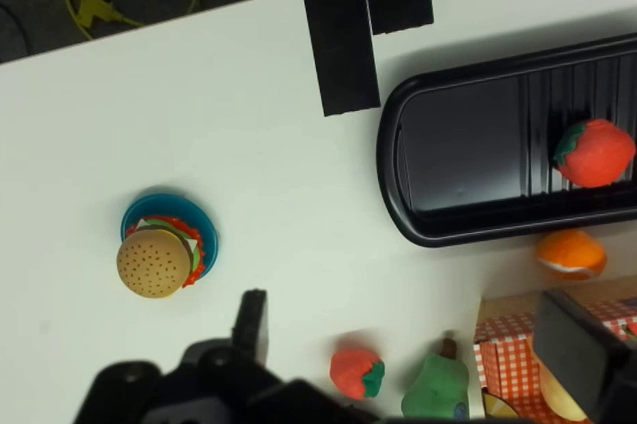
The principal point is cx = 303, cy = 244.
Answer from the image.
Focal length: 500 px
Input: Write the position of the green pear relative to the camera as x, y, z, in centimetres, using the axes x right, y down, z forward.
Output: 13.4, 14.6, 49.9
